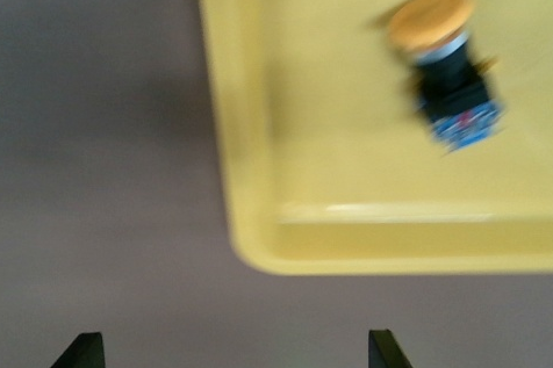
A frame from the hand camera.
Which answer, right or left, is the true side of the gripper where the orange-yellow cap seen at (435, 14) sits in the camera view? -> right
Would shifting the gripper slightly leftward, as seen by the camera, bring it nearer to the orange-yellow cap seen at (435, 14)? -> no
